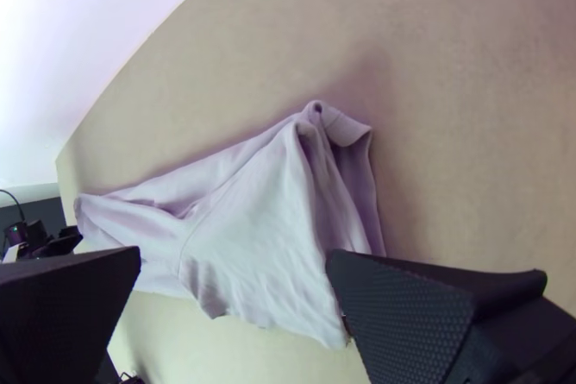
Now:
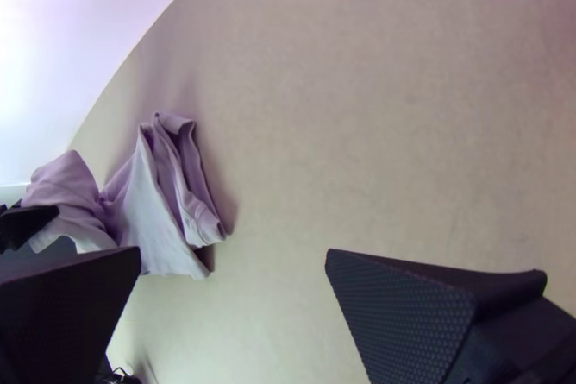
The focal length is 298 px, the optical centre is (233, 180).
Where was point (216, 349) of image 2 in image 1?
[218, 368]
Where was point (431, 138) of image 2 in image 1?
[428, 228]
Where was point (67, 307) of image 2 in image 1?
on the gripper
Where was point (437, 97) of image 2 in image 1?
[441, 189]
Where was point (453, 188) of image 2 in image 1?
hidden
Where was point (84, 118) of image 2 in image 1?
[74, 128]
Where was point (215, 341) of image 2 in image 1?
[216, 361]
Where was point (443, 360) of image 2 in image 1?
on the gripper
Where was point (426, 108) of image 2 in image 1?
[428, 199]
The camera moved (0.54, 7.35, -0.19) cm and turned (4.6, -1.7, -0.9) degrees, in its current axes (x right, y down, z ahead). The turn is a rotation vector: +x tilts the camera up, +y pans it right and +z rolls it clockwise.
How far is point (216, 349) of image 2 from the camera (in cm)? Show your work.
Match in image 1: (218, 368)
Lens distortion: too large to triangulate
Estimated depth ~ 33.7 cm
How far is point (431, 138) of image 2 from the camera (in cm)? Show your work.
Match in image 1: (428, 228)
Lens distortion: too large to triangulate
Estimated depth ~ 15.8 cm
